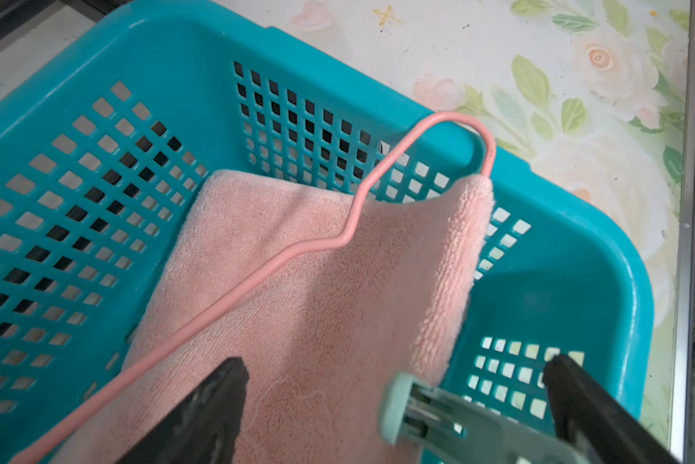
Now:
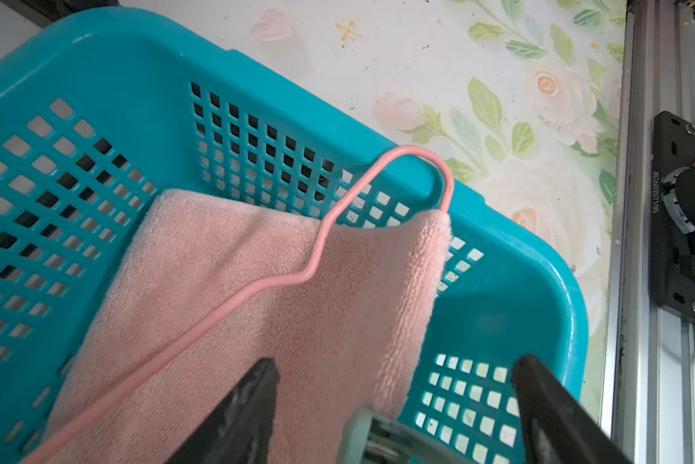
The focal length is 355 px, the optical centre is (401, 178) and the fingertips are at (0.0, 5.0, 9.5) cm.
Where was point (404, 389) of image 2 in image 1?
[445, 356]
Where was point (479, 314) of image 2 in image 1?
[527, 292]
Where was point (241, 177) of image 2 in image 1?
[284, 157]
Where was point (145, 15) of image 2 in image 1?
out of view
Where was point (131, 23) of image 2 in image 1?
[178, 8]
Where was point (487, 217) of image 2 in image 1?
[534, 185]
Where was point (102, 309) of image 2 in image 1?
[161, 281]
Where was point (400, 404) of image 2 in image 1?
[441, 371]
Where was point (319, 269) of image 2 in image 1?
[357, 239]
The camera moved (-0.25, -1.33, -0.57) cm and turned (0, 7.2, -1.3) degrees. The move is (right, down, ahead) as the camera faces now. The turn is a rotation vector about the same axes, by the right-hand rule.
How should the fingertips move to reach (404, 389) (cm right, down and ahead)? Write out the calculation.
Match in image 1: (445, 356)
Lens distortion: small, but non-square pixels can throw off triangulation
Depth by eye ≈ 12.1 cm
Right of the camera ≈ 0.1 cm
Down from the camera ≈ 6.7 cm
Offset = (right, down, depth) − fingertips = (0.1, 6.7, 12.1) − (0.0, 5.0, 9.5) = (0.1, 1.7, 2.6) cm
Is that point where the fingertips would close? no
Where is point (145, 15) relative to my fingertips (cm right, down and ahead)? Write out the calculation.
Match in image 1: out of view, so can't triangulate
Depth by eye ≈ 16.8 cm
Right of the camera ≈ -12.1 cm
Down from the camera ≈ -7.3 cm
Offset = (right, down, depth) − fingertips = (-12.1, -7.3, 16.8) − (0.0, 5.0, 9.5) = (-12.1, -12.3, 7.3) cm
Is that point where the fingertips would close? no
